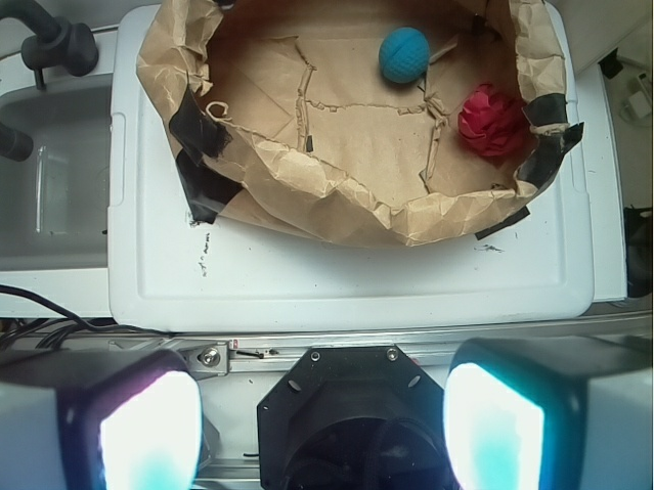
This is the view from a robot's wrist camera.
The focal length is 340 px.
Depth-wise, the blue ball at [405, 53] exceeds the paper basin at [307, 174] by eight centimetres.
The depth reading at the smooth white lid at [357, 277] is twenty-eight centimetres.
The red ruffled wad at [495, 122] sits twenty-six centimetres from the camera.
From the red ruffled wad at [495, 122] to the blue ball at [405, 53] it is nine centimetres.
